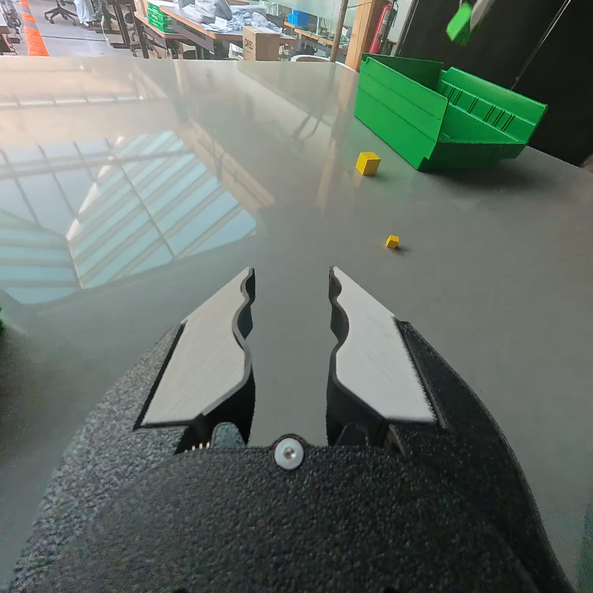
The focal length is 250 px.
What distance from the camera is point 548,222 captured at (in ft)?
1.235

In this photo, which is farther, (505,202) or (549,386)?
(505,202)

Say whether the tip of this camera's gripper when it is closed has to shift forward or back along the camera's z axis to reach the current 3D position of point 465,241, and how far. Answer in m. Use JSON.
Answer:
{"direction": "forward", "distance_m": 0.166}

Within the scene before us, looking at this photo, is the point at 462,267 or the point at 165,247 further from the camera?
the point at 462,267

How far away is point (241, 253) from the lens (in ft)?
0.839

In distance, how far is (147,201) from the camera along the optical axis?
0.943 ft

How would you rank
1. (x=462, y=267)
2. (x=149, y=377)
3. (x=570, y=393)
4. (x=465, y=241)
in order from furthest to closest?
(x=465, y=241) > (x=462, y=267) > (x=570, y=393) > (x=149, y=377)

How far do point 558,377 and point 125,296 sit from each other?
0.372 metres

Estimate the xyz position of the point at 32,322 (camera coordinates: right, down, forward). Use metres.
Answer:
(-0.195, 0.020, 0.184)

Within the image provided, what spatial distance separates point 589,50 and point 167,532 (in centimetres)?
339.5

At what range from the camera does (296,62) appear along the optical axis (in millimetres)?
836

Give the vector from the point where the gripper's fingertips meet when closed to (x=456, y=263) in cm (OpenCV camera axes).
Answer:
(18.6, -2.4, 13.8)

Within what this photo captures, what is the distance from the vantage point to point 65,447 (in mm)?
142

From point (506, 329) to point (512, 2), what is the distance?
185.9cm

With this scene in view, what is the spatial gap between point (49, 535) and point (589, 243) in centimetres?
56.9

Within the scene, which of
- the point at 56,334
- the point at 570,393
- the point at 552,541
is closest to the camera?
the point at 552,541

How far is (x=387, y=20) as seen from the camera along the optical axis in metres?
1.878

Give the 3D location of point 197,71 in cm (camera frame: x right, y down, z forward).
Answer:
(-25.1, -56.8, 62.9)

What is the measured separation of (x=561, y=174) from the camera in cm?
51.0

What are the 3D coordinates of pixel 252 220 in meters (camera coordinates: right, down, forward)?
(-0.052, -0.089, 0.291)

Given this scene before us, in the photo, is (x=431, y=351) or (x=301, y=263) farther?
(x=301, y=263)

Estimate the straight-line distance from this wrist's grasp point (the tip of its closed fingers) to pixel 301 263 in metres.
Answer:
0.107

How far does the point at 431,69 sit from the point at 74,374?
0.813 metres

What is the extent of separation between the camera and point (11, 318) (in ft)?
0.603

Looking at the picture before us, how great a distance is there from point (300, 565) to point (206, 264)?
232 millimetres

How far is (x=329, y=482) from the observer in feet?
0.157

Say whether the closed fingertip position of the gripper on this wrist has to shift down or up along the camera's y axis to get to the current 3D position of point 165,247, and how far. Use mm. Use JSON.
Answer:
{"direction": "up", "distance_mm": 34}
